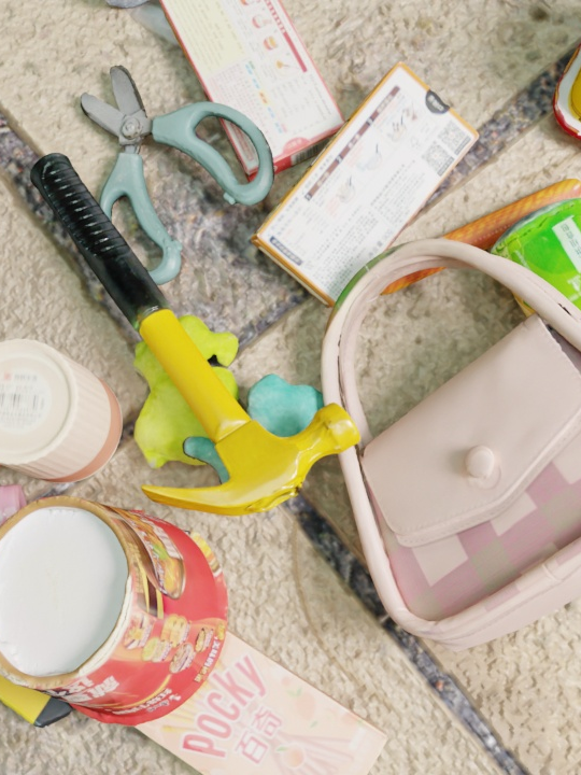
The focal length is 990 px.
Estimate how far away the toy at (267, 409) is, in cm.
64.7
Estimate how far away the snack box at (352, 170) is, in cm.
66.3
